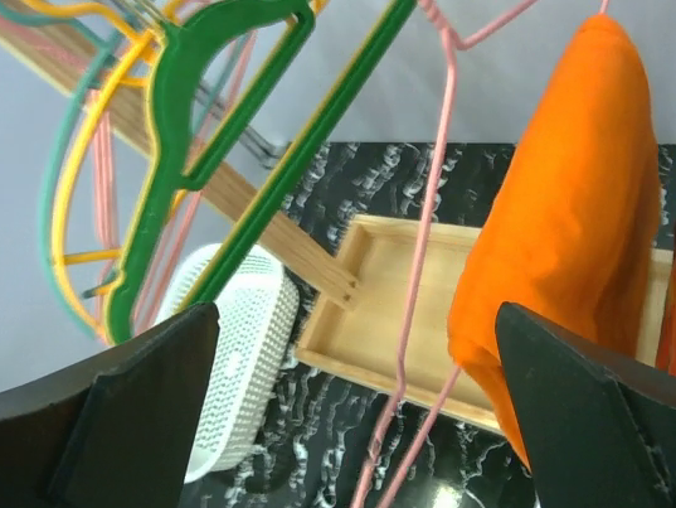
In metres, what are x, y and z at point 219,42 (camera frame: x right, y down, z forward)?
(-0.075, -0.134, 0.314)

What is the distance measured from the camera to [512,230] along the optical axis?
28.3 cm

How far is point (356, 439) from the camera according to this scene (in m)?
0.65

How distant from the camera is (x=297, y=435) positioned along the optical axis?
699mm

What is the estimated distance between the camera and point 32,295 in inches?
30.62

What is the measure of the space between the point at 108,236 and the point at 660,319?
0.56 metres

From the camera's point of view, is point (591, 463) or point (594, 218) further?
point (594, 218)

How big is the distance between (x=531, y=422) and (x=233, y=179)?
0.45 m

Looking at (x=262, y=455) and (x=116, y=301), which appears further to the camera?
(x=262, y=455)

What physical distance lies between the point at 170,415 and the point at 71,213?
31.35 inches

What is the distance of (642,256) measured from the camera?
0.41 meters

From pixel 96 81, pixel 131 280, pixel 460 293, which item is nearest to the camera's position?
pixel 460 293

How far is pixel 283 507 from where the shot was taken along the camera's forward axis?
0.66 meters

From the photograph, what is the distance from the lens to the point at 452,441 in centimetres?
58.6

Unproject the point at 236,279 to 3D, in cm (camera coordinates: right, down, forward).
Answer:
(-18.2, 4.5, 89.7)

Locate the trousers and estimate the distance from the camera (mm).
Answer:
[569, 194], 285 mm

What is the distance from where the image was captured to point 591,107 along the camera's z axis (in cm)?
29.5

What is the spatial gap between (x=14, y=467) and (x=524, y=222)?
0.881 feet
